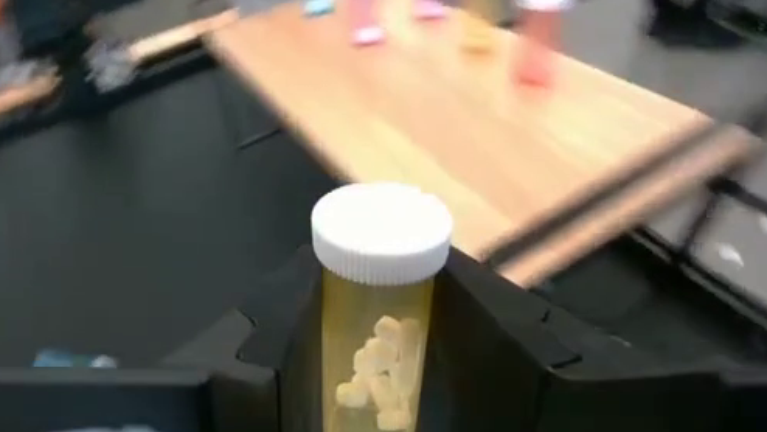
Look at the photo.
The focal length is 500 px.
The white cap at (x=381, y=222) measures 2.5 cm across.
In this image, the depth of the white cap at (x=381, y=222) is roughly 9.6 cm.
